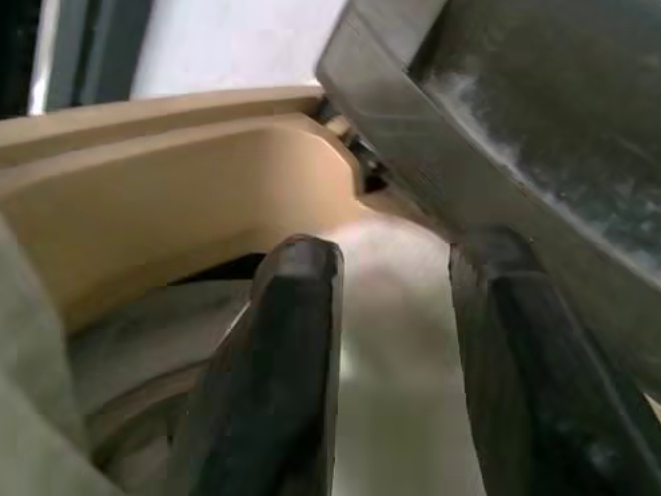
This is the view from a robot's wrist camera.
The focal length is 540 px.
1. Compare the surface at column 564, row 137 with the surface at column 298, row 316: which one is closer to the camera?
the surface at column 298, row 316
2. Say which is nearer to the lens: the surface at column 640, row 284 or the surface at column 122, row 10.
the surface at column 640, row 284
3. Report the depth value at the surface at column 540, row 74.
~287 millimetres
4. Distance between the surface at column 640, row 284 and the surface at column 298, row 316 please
~272 millimetres
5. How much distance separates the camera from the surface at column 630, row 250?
~283 millimetres
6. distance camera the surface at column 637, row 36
~258 millimetres
